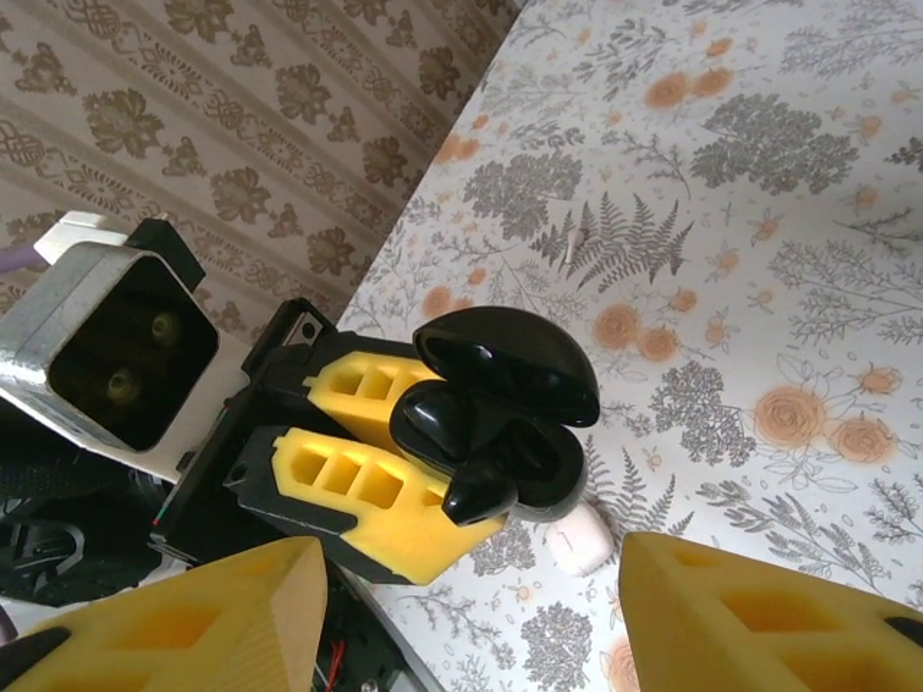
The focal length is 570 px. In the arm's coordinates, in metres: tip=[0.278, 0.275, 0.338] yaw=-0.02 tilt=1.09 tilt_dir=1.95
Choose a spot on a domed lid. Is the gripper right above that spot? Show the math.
Domed lid: pixel (508, 353)
Going straight down, the gripper lands at: (807, 626)
Error right in the image ≈ 0.002 m
Error up in the image ≈ 0.043 m
Image right, in the arm's axes = (cos(yaw), sin(yaw)) = (cos(-0.02), sin(-0.02)) = (1.000, -0.020)
Image up, in the arm's axes = (-sin(yaw), cos(yaw)) = (0.020, 1.000)
Move = error right × image right + error up × image up = 0.002 × (1.000, -0.020) + 0.043 × (0.020, 1.000) = (0.003, 0.043) m
New position = tip + move = (0.278, 0.275) + (0.003, 0.043) = (0.281, 0.318) m
Length of the move = √(0.003² + 0.043²) = 0.043 m
Lined up (within 0.02 m)? 0.043 ≥ 0.02, so no
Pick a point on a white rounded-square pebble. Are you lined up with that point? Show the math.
White rounded-square pebble: pixel (579, 539)
Going straight down, the gripper lands at: (807, 626)
Error right in the image ≈ -0.126 m
Error up in the image ≈ 0.061 m
Image right, in the arm's axes = (cos(yaw), sin(yaw)) = (cos(-0.02), sin(-0.02)) = (1.000, -0.020)
Image up, in the arm's axes = (-sin(yaw), cos(yaw)) = (0.020, 1.000)
Move = error right × image right + error up × image up = -0.126 × (1.000, -0.020) + 0.061 × (0.020, 1.000) = (-0.125, 0.064) m
New position = tip + move = (0.278, 0.275) + (-0.125, 0.064) = (0.153, 0.339) m
Length of the move = √((-0.125)² + 0.064²) = 0.140 m
Lined up (within 0.02 m)? 0.140 ≥ 0.02, so no
